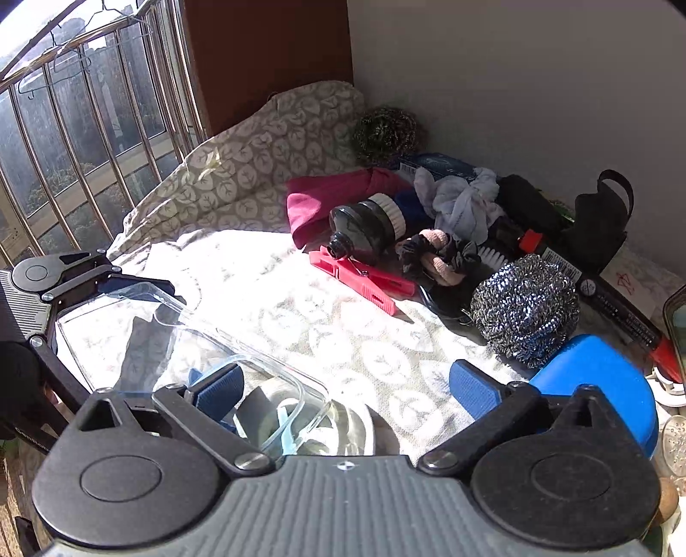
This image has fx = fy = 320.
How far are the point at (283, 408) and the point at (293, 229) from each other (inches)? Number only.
5
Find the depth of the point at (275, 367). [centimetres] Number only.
15
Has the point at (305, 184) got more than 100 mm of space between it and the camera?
yes
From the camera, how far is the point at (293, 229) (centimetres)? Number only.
21
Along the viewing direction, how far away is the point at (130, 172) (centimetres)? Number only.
95
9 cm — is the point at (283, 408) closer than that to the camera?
no
